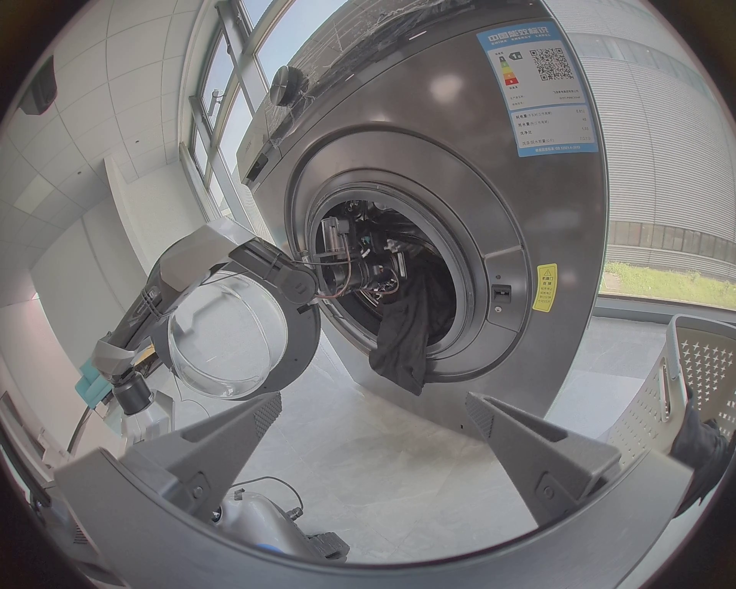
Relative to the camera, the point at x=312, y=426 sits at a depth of 0.616 metres.
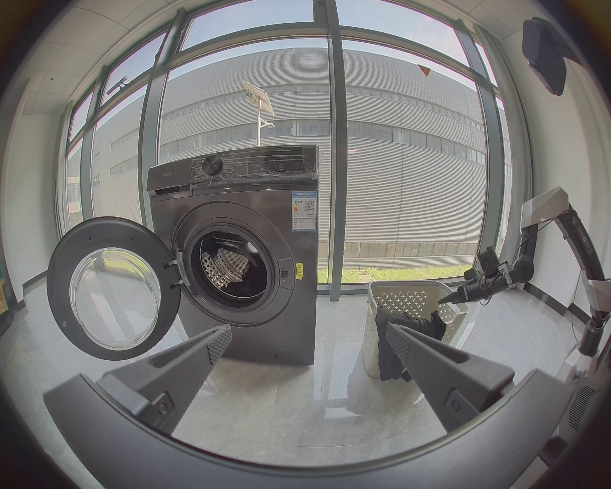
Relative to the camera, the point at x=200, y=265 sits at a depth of 0.540 metres.
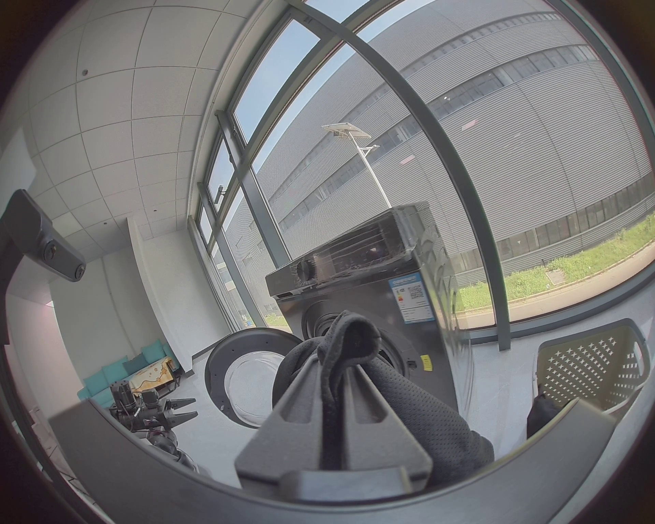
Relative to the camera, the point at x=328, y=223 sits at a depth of 1.237 metres.
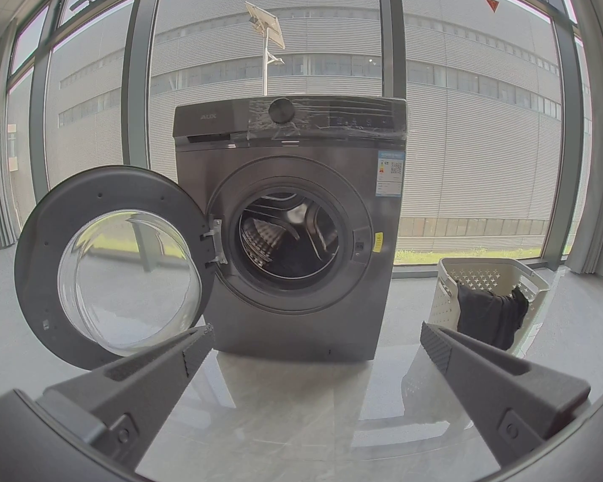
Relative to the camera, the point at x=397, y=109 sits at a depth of 0.418 metres.
